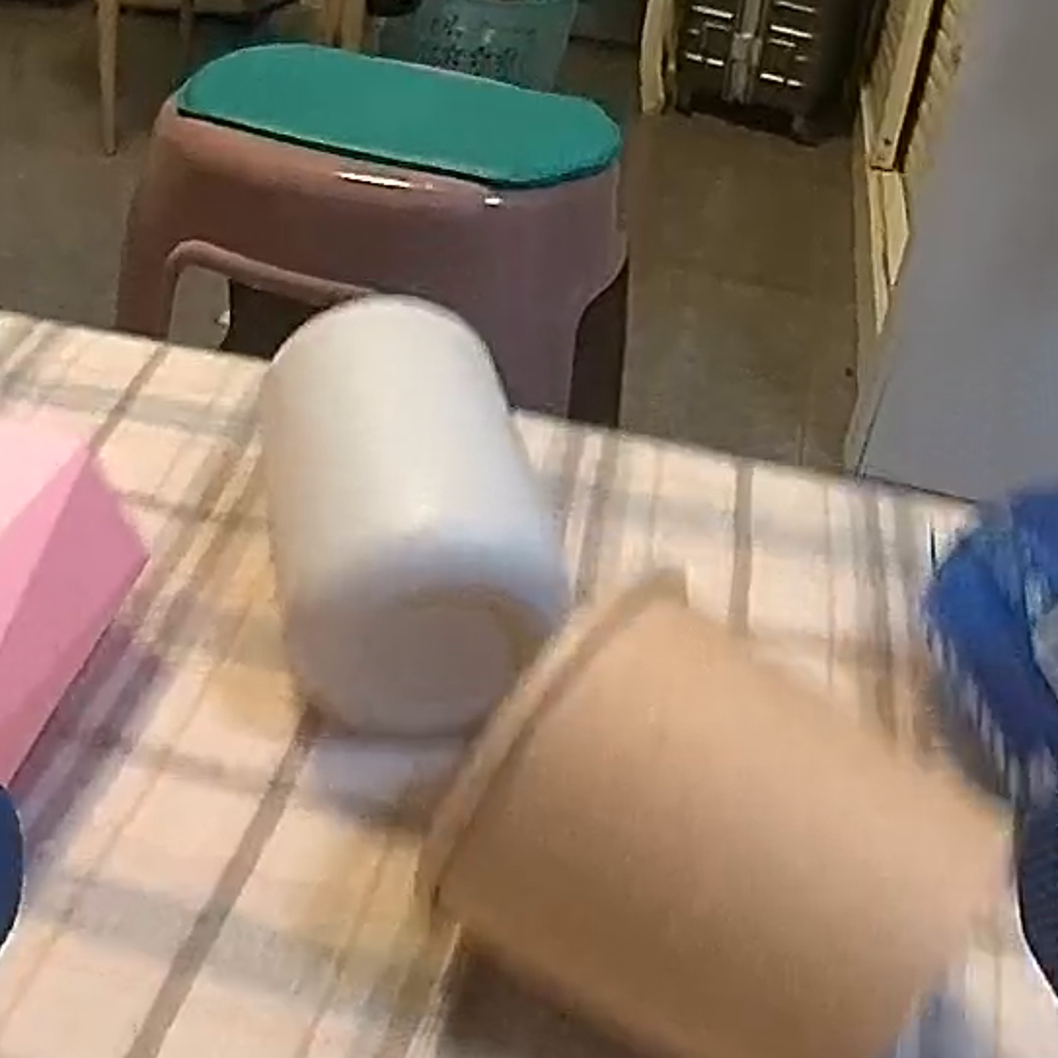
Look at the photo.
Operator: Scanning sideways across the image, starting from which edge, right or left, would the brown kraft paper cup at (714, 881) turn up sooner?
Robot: Right.
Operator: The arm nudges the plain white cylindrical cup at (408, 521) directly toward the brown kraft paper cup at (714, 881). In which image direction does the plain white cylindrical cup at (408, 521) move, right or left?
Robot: Right.
